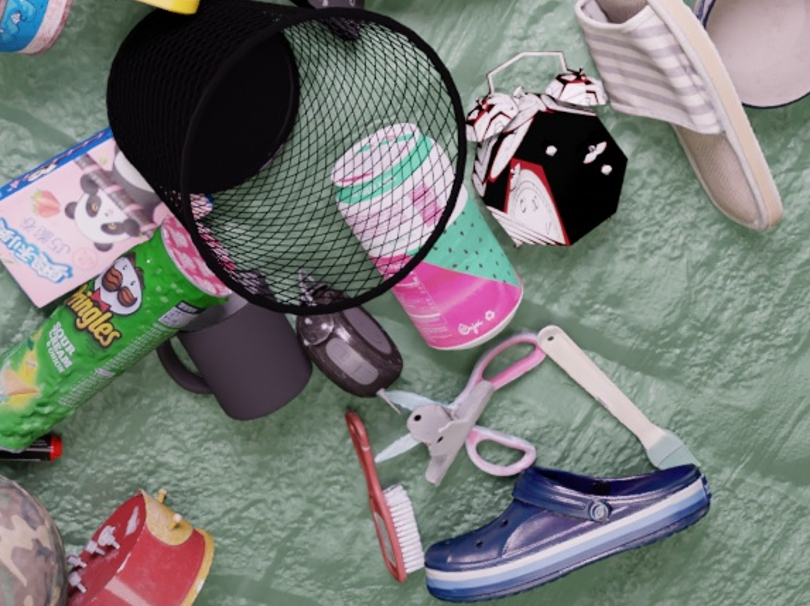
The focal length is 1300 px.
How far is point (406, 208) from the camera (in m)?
0.935
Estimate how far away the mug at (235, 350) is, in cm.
100.2
